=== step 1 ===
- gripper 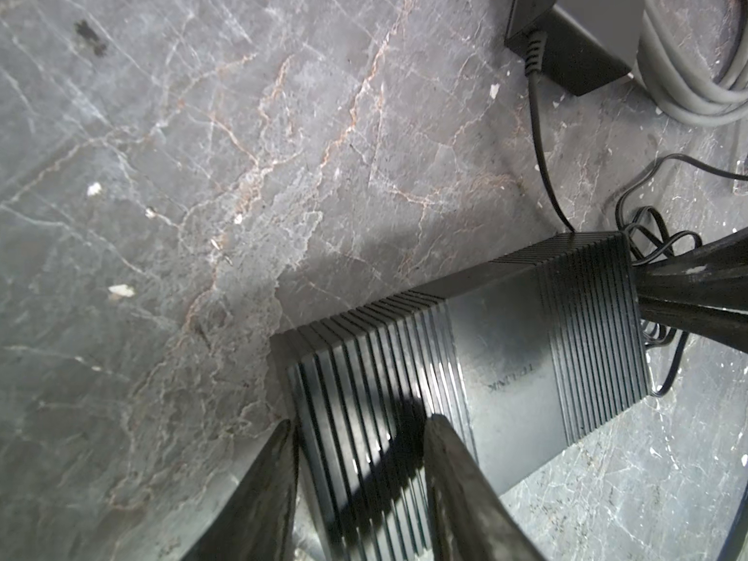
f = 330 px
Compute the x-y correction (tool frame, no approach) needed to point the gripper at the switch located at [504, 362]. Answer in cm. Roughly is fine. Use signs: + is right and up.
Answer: [5, 1]
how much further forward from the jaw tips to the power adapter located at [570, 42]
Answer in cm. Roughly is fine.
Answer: 9
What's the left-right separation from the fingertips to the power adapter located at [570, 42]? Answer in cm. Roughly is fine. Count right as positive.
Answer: 9
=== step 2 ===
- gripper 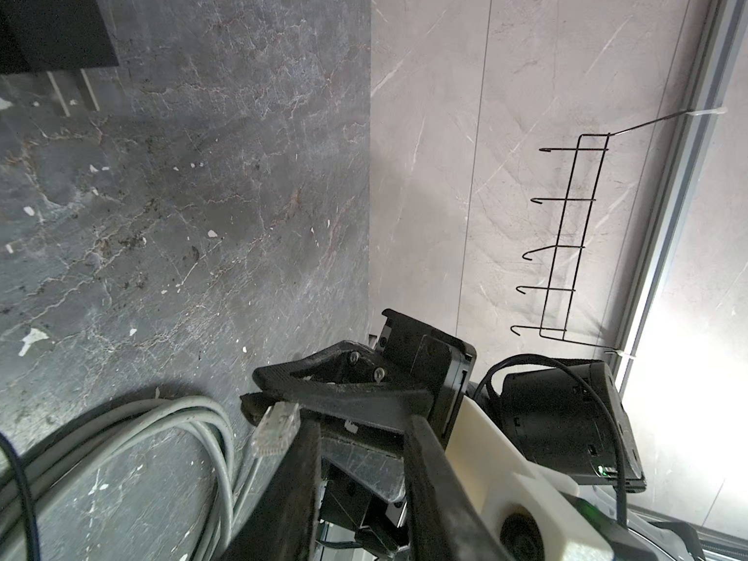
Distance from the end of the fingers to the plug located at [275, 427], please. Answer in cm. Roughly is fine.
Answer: 3
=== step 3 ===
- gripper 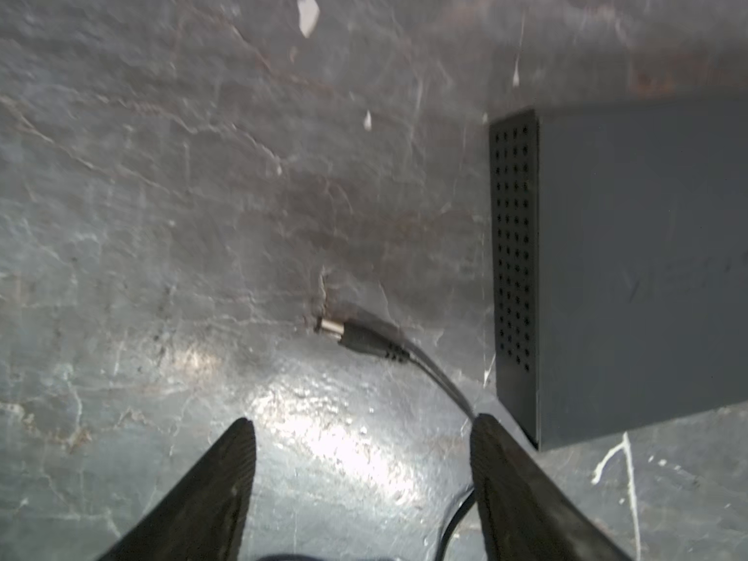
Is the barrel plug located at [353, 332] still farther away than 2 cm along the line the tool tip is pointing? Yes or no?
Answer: yes
